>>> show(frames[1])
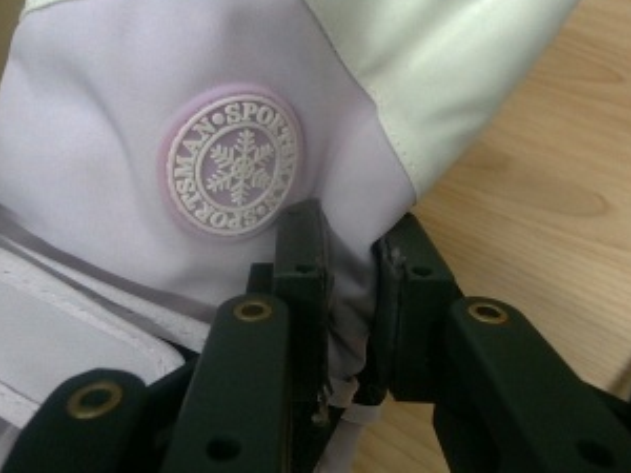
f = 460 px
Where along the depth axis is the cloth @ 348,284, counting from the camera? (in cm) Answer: 9.1
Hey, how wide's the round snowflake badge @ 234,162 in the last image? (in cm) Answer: 2.7
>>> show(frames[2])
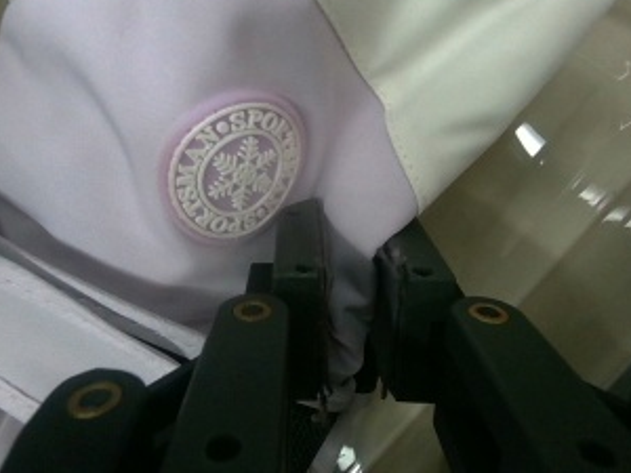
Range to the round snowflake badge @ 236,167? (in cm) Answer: 8.4
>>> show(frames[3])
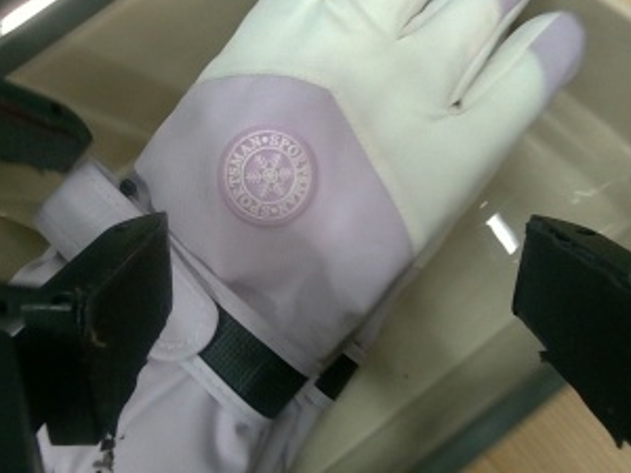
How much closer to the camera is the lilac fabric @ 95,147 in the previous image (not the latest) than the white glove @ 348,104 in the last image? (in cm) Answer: 6.2
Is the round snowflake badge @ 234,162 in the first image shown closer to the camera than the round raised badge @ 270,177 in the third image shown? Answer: yes
